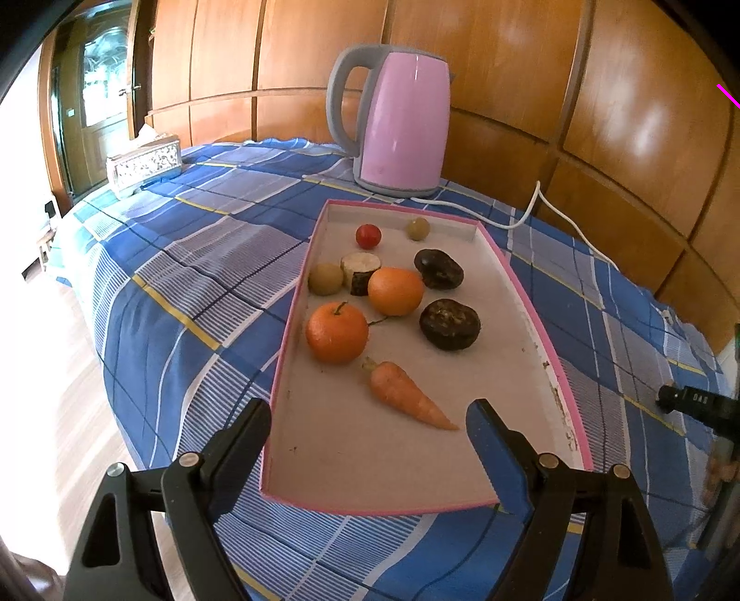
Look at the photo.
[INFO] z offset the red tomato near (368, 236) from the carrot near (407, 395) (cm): 11.7
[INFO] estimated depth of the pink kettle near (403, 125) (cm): 33.3
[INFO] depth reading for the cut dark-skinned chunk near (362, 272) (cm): 22.1
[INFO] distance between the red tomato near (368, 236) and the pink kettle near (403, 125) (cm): 20.8
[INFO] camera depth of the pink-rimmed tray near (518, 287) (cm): 23.4
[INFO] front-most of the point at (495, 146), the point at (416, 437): point at (416, 437)
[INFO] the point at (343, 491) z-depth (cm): 13.1
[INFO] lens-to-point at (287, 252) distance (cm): 27.6
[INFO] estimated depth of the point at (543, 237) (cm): 41.8
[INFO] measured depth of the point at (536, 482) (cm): 6.0
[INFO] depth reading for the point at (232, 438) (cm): 7.7
